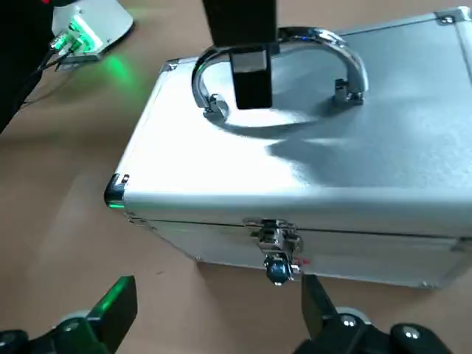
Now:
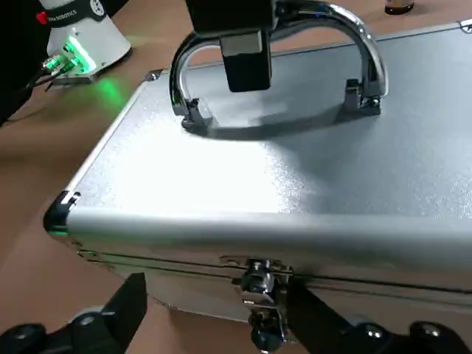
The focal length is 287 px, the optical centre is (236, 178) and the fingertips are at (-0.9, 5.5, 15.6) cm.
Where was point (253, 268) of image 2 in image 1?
[267, 226]
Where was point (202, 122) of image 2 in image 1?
[220, 112]
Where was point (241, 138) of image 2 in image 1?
[253, 128]
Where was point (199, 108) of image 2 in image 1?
[217, 102]
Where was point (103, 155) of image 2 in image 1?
[141, 140]
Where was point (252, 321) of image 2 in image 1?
[267, 262]
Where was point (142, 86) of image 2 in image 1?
[162, 76]
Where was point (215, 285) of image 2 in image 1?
[238, 238]
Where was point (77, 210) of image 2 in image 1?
[131, 189]
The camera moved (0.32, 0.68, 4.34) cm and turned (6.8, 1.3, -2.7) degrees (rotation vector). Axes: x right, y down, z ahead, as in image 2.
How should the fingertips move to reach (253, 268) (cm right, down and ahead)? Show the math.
In image 1: (267, 226)
Lens distortion: small, but there's too little parallax to triangulate reliably
Depth ~ 11.8 cm
Right of the camera = (x - centre x) * depth / focal length = (253 - 236) * 11.8 / 287 = 0.7 cm
Down from the camera = (y - centre y) * depth / focal length = (268 - 178) * 11.8 / 287 = 3.7 cm
From the fingertips = (right, down, depth) - fingertips = (0.7, 3.7, 11.8) - (-0.9, 5.5, 15.6) = (1.6, -1.8, -3.8) cm
Between the fingers? no
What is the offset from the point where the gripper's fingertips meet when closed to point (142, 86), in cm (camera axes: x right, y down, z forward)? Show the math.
In image 1: (162, 76)
Lens distortion: small
Corrected for the turn = (162, 76) rotated by (-6.8, -1.3, 2.7) degrees = (162, 109)
Parallax in y = 109 - 86 = 23 px
Pixels from centre = 109 - 178 = -69 px
Depth = (focal length * move down - pixels from centre * move ahead) / parallax = (287 * 0.68 - (-69) * 4.34) / 23 = (195.16 - (-299.46)) / 23 = 494.62 / 23 = 21.5 cm
Right of the camera = (x - centre x) * depth / focal length = (142 - 236) * 21.5 / 287 = -7.0 cm
Down from the camera = (y - centre y) * depth / focal length = (86 - 178) * 21.5 / 287 = -6.9 cm
From the fingertips = (right, down, depth) - fingertips = (-7.0, -6.9, 21.5) - (-0.9, 5.5, 15.6) = (-6.1, -12.4, 5.9) cm
Between the fingers? no
